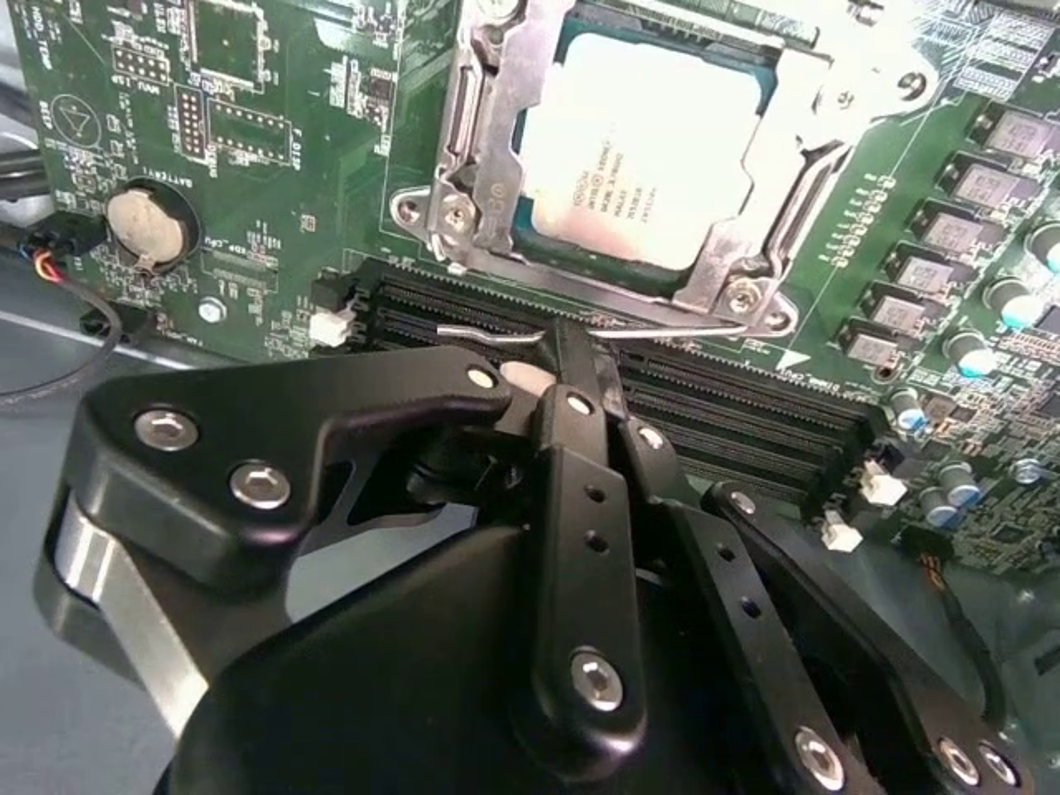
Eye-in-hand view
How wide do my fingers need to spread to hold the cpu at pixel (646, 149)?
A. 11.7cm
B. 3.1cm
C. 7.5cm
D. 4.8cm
D

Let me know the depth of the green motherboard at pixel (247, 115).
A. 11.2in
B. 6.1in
B

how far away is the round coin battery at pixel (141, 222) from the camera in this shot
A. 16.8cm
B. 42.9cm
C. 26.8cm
A

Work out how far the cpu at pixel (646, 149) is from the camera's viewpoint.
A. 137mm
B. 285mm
A

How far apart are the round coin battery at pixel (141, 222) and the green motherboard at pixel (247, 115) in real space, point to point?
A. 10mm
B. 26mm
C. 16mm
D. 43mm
D

